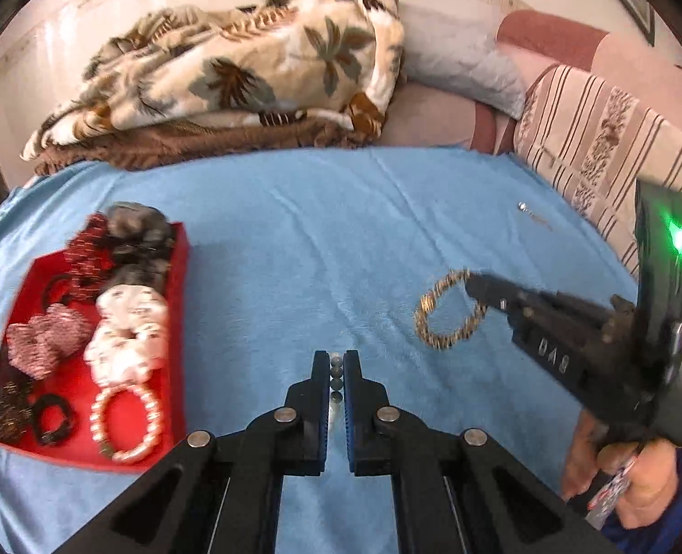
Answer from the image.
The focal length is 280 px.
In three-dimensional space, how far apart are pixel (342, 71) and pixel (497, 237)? Approximately 15.1 inches
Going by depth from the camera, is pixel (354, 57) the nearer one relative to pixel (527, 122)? Yes
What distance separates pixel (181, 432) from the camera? Approximately 5.7 inches
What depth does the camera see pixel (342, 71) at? Approximately 15.9 inches
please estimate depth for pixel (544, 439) Approximately 6.5 inches
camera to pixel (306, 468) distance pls Approximately 2.5 inches
